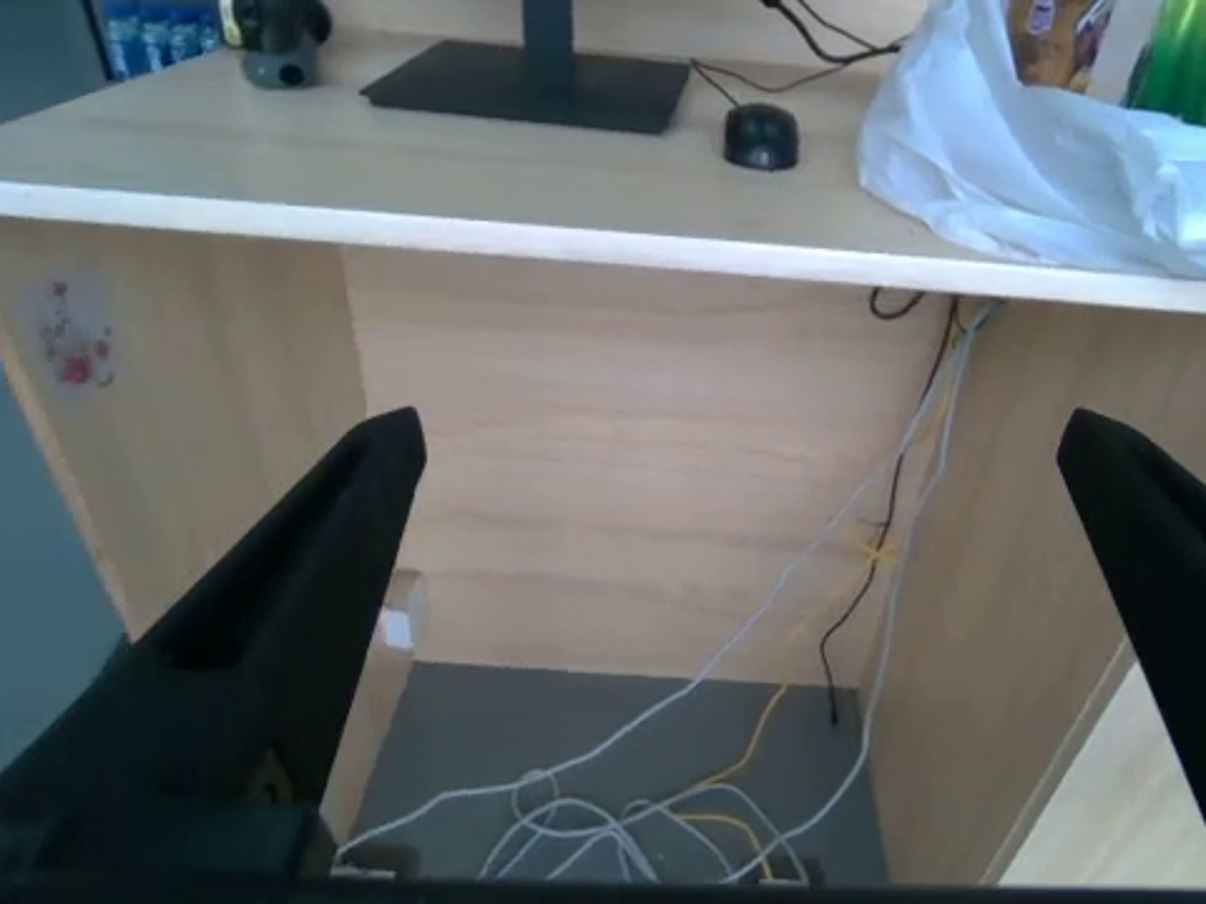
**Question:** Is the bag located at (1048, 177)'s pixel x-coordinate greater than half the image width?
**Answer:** yes

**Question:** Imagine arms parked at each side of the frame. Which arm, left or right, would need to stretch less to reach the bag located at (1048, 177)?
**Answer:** right

